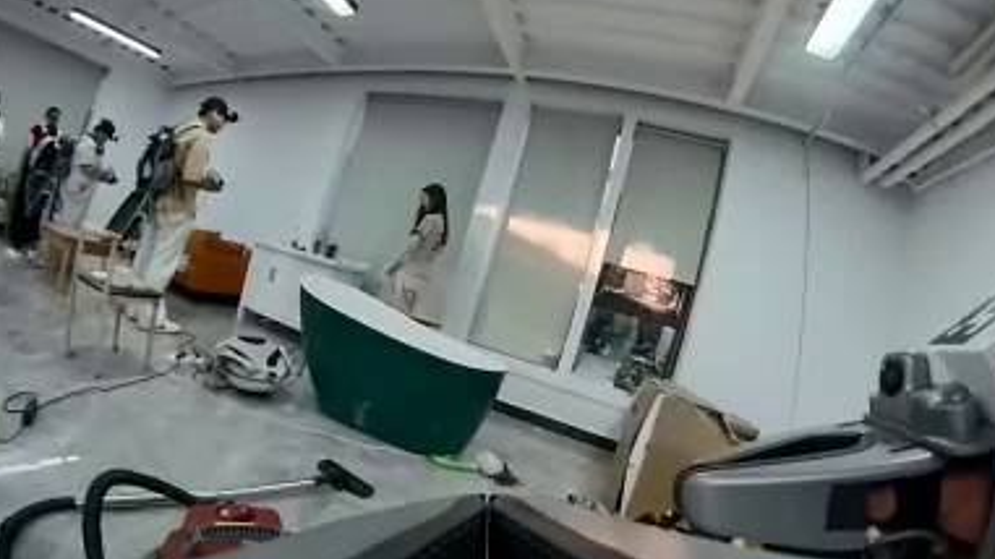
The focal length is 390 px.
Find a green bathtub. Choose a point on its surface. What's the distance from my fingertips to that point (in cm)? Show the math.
Where the fingertips would meet: at (510, 488), depth: about 11.0 cm
Green bathtub: at (398, 380), depth: about 184.5 cm
Ahead = object depth - fingertip depth = 184.5 - 11.0 = 173.5 cm
Right of the fingertips: about -41.6 cm
Down from the fingertips: about 29.7 cm
Straight-line distance = sqrt(ahead^2 + right^2 + down^2) = sqrt(173.5^2 + (-41.6)^2 + 29.7^2) = 180.9 cm
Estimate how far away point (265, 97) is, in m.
4.087
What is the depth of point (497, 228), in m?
3.243
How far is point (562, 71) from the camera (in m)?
2.873
